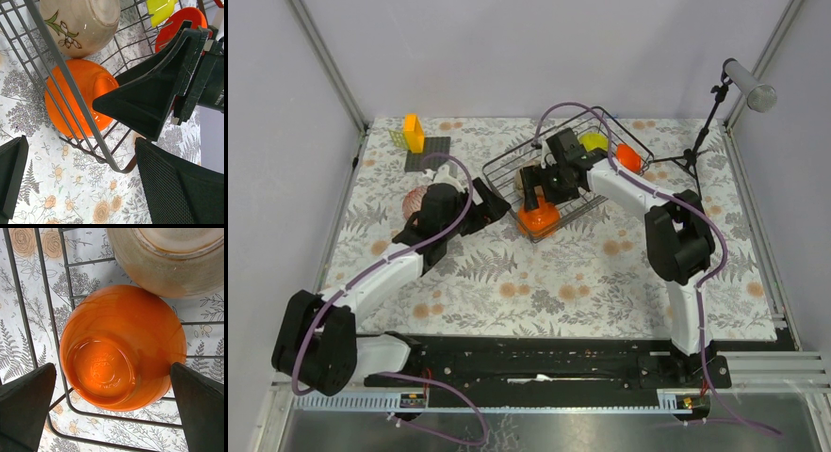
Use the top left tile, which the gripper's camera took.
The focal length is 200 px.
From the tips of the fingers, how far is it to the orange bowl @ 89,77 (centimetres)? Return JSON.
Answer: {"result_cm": 12.1}
